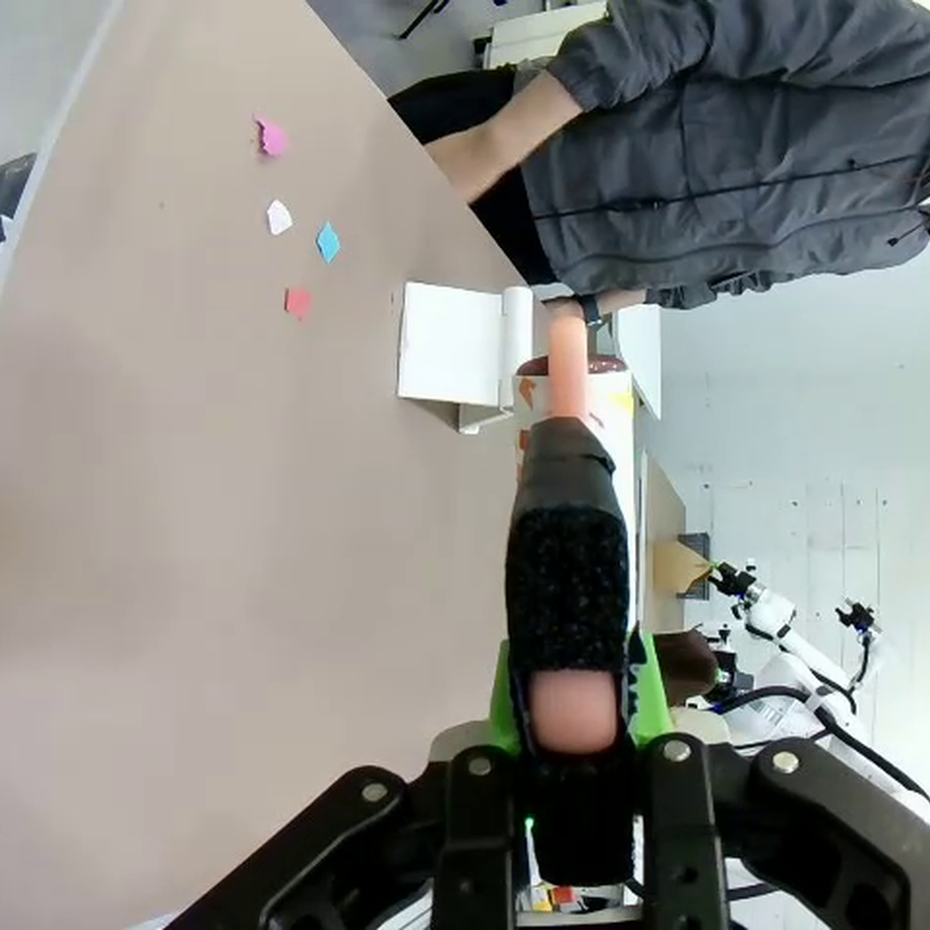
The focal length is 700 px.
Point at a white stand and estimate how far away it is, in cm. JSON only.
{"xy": [465, 340], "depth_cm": 58.2}
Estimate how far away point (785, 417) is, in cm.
412.0
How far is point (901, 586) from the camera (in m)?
3.693
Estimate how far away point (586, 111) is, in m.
0.727
